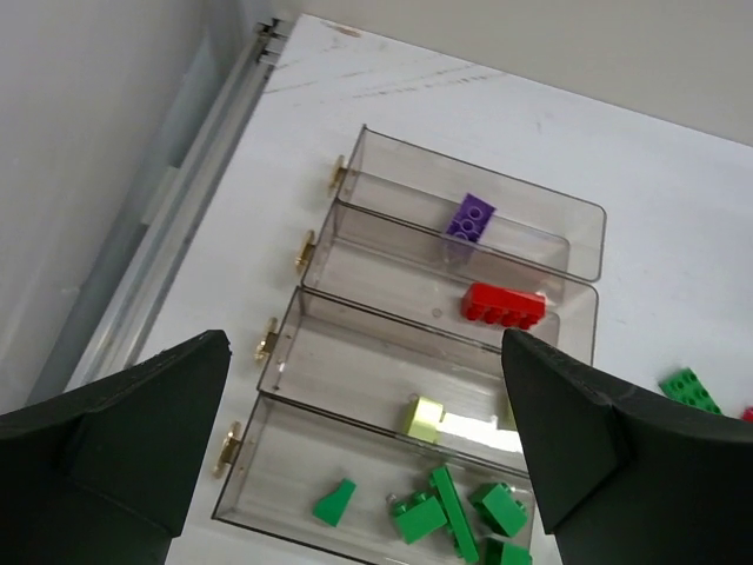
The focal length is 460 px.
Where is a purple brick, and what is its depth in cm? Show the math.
Pixel: (468, 223)
Opposite edges: (457, 212), (485, 228)
Size in the image = sqrt((485 - 457)**2 + (228 - 212)**2) = 32 px
Real size ~ 2.9 cm
Distance = focal length * real size / size in the image = 460 * 2.9 / 32 = 41.7 cm
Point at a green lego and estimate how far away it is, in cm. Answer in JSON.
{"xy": [492, 500], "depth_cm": 32.1}
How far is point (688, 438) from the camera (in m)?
0.06
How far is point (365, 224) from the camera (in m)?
0.39
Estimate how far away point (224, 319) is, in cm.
37.9
